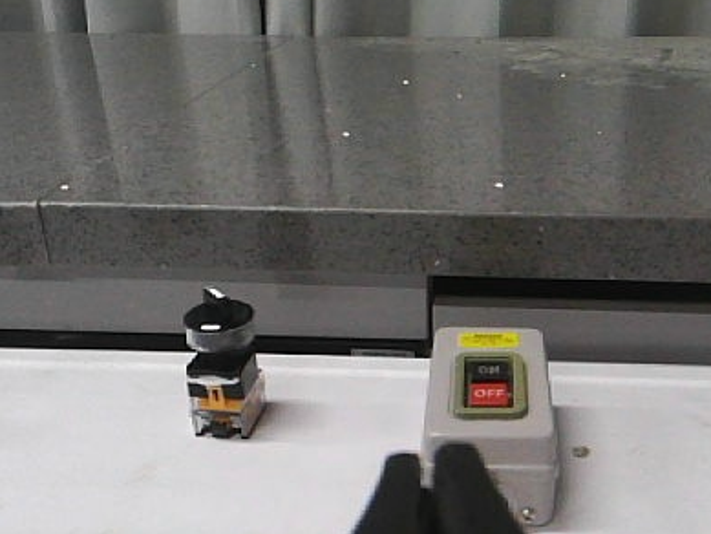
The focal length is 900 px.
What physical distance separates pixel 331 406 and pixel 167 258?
12.9 centimetres

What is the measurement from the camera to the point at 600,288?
50.9 centimetres

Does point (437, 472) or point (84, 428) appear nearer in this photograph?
point (437, 472)

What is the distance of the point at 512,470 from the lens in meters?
0.379

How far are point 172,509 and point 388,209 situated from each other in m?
0.193

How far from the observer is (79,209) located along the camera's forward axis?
1.719 ft

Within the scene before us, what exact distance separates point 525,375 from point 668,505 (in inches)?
3.40

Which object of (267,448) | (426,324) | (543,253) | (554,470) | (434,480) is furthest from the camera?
(426,324)

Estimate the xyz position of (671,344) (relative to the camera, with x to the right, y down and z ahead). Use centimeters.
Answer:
(18.6, 4.6, 51.7)

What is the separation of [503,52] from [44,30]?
1.938ft

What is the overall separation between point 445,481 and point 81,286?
1.613ft

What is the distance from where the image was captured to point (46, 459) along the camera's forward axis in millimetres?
464

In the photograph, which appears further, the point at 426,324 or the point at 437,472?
the point at 426,324

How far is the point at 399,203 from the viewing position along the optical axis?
511mm

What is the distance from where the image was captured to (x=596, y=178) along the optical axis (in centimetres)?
54.3

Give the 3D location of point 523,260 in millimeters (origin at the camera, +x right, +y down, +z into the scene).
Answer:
(94, -4, 496)

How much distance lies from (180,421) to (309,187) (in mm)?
156

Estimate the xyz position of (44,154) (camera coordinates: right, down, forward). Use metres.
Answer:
(-0.207, -0.075, 0.627)

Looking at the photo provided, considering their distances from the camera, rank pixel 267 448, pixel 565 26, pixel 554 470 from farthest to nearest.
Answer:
pixel 565 26 > pixel 267 448 > pixel 554 470

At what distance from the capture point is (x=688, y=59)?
35.30 inches

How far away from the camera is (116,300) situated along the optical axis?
562 millimetres

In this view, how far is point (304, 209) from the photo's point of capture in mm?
507

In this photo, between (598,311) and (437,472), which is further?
(598,311)
